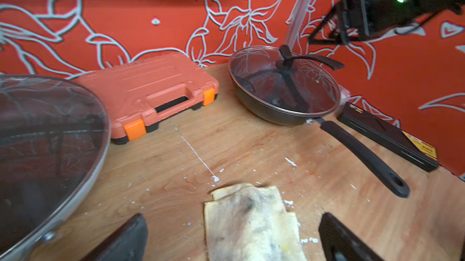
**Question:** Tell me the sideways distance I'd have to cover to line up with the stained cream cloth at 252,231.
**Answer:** right 1 inch

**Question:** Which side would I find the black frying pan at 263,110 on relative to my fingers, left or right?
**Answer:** right

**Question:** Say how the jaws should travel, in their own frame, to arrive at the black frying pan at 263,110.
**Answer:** right 3 inches, down 3 inches, forward 12 inches

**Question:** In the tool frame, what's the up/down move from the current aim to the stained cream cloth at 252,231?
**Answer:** down 6 inches

